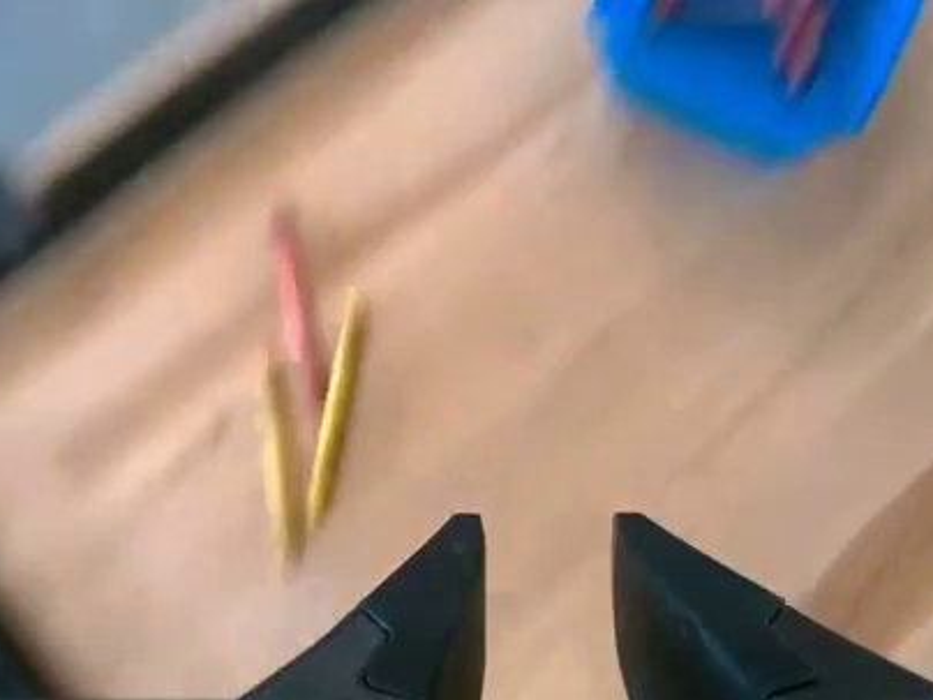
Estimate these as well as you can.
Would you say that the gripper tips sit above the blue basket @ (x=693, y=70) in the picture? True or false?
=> False.
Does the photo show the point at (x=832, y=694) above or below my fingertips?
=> Below.
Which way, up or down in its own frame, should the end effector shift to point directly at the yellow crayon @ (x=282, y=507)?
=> Down.
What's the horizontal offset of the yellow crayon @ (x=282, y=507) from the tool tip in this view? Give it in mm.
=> 96 millimeters left.
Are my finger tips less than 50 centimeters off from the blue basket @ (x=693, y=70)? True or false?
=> True.
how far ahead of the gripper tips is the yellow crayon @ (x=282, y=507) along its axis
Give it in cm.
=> 18.6 centimeters.
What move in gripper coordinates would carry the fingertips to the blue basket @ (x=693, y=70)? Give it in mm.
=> 70 millimeters right, 85 millimeters up, 221 millimeters forward.
